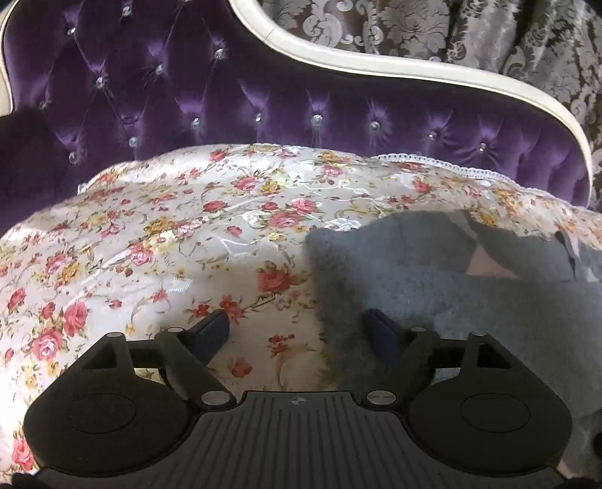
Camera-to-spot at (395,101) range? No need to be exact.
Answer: 35 cm
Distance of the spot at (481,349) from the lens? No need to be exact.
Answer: 8 cm
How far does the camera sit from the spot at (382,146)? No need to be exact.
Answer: 39 cm
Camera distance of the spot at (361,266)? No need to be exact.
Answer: 17 cm
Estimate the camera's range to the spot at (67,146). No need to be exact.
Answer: 29 cm
